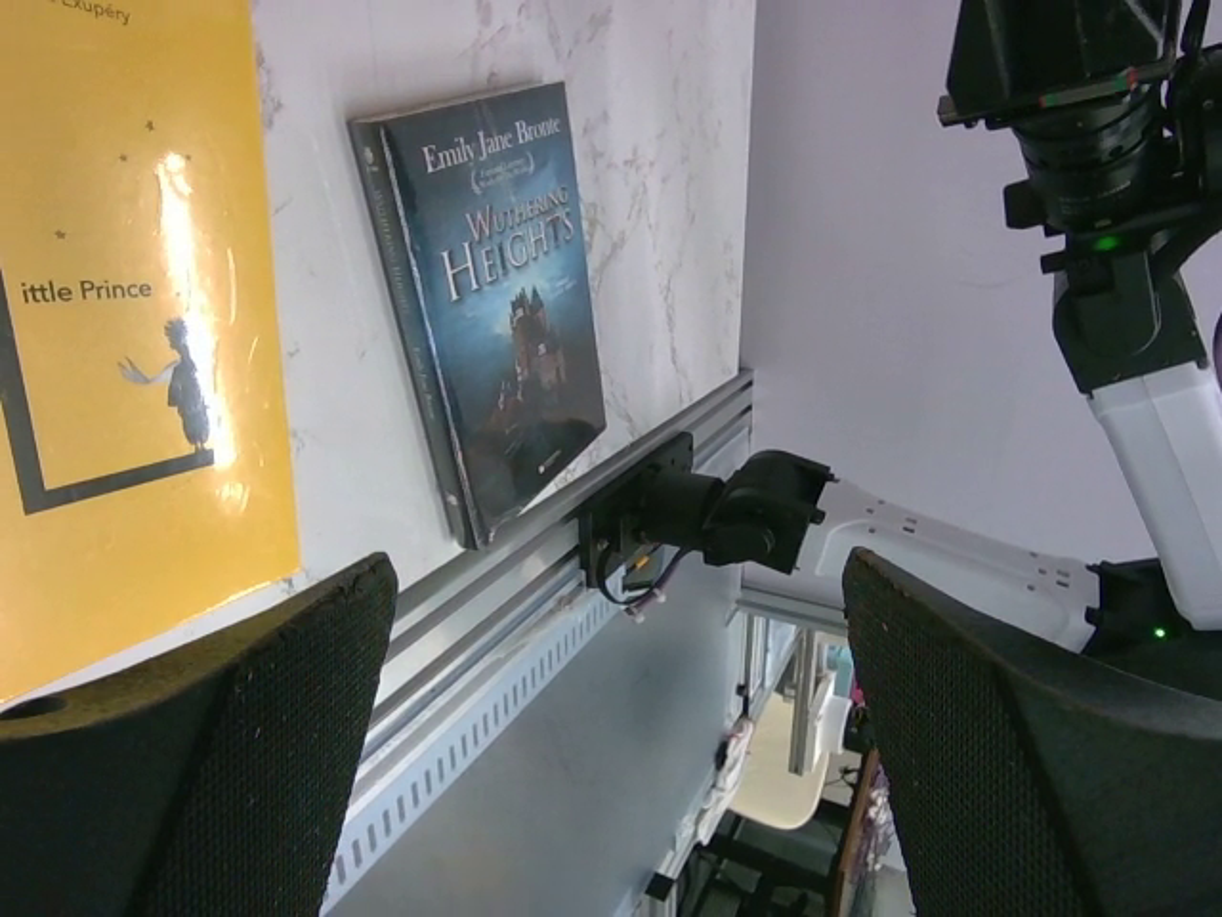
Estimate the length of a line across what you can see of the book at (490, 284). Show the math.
Real span ~ 21.2 cm
Endpoints: (455, 102), (531, 498)
Span in pixels = sqrt((531 - 455)**2 + (498 - 102)**2) = 403 px
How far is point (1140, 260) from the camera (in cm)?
34.6
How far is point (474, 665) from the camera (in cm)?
45.0
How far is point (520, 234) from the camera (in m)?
0.390
